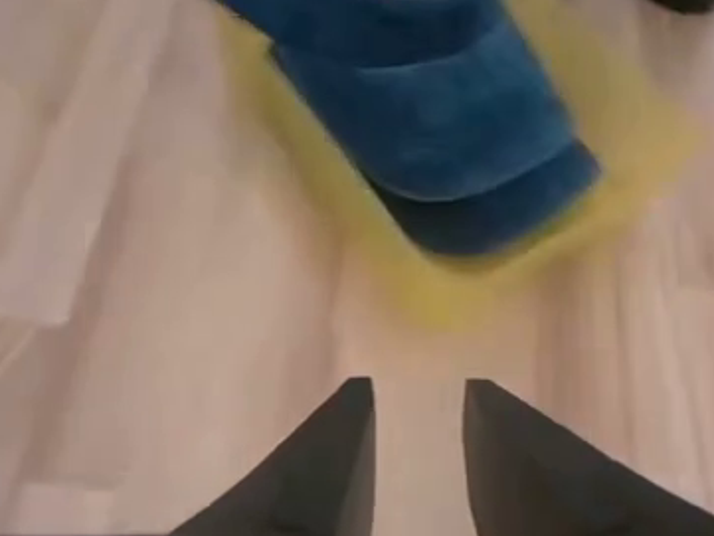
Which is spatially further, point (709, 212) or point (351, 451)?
point (709, 212)

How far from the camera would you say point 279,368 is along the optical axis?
33.6cm

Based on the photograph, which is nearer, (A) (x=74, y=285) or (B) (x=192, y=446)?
(B) (x=192, y=446)

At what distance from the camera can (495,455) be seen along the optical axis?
88mm

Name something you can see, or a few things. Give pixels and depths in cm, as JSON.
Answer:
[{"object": "hat", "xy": [418, 97], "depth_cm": 35.2}, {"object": "tray", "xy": [637, 163], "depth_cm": 38.1}]

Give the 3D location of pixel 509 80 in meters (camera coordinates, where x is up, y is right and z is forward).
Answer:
(0.105, 0.086, 0.362)

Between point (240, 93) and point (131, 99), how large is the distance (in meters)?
0.069

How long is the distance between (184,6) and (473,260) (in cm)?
27.6

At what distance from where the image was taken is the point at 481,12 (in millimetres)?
356

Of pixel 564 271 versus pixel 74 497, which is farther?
pixel 564 271

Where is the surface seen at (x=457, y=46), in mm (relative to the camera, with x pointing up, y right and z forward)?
(121, 55, 355)

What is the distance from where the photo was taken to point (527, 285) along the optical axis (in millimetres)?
375

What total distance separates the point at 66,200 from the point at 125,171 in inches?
1.49

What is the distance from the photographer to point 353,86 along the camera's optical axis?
0.354 m

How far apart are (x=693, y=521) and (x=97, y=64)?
0.450 meters

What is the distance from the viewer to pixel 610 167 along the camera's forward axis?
381 millimetres

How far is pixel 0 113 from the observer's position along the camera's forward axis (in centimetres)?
40.2

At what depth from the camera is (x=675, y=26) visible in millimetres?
504
